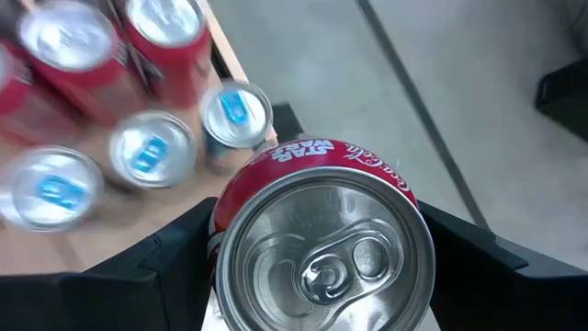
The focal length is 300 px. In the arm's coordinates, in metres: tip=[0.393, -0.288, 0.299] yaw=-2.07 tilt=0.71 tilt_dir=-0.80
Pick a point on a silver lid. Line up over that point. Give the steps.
Silver lid: at (152, 139)
Spot straight below the gripper: (321, 213)
Offset right in the picture ≈ -0.084 m
Offset up in the picture ≈ 0.061 m
Picture right, in the arm's axes = (cos(yaw), sin(yaw)) = (cos(-2.07), sin(-2.07)) = (-0.479, -0.878)
Picture up, in the arm's axes = (-sin(yaw), cos(yaw)) = (0.878, -0.479)
Move = offset right · picture right + offset up · picture up = -0.084 · (-0.479, -0.878) + 0.061 · (0.878, -0.479) = (0.094, 0.045) m
Target = tip + move = (0.393, -0.288) + (0.094, 0.045) = (0.487, -0.243) m
Distance to move = √(0.094² + 0.045²) = 0.104 m
Already lined up (within 0.02 m)? 0.104 ≥ 0.02, so no
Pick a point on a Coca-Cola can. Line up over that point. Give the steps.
Coca-Cola can: at (70, 39)
Spot straight below the gripper: (321, 213)
Offset right in the picture ≈ -0.150 m
Offset up in the picture ≈ 0.133 m
Picture right, in the arm's axes = (cos(yaw), sin(yaw)) = (cos(-2.07), sin(-2.07)) = (-0.479, -0.878)
Picture up, in the arm's axes = (-sin(yaw), cos(yaw)) = (0.878, -0.479)
Move = offset right · picture right + offset up · picture up = -0.150 · (-0.479, -0.878) + 0.133 · (0.878, -0.479) = (0.189, 0.068) m
Target = tip + move = (0.393, -0.288) + (0.189, 0.068) = (0.582, -0.220) m
Distance to move = √(0.189² + 0.068²) = 0.201 m
Already lined up (within 0.02 m)? 0.201 ≥ 0.02, so no
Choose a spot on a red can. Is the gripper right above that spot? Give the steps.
Red can: at (170, 38)
Spot straight below the gripper: (321, 213)
Offset right in the picture ≈ -0.084 m
Offset up in the picture ≈ 0.149 m
Picture right, in the arm's axes = (cos(yaw), sin(yaw)) = (cos(-2.07), sin(-2.07)) = (-0.479, -0.878)
Picture up, in the arm's axes = (-sin(yaw), cos(yaw)) = (0.878, -0.479)
Move = offset right · picture right + offset up · picture up = -0.084 · (-0.479, -0.878) + 0.149 · (0.878, -0.479) = (0.171, 0.002) m
Target = tip + move = (0.393, -0.288) + (0.171, 0.002) = (0.564, -0.286) m
Distance to move = √(0.171² + 0.002²) = 0.171 m
Lined up (within 0.02 m)? 0.171 ≥ 0.02, so no
